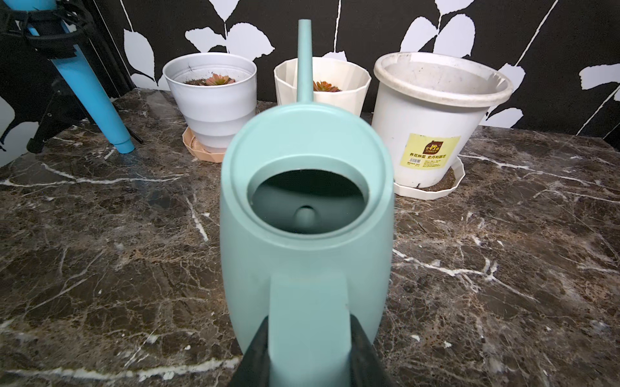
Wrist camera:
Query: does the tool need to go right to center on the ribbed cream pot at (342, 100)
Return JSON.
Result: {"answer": true}
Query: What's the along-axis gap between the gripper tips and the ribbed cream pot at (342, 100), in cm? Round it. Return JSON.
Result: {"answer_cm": 24}
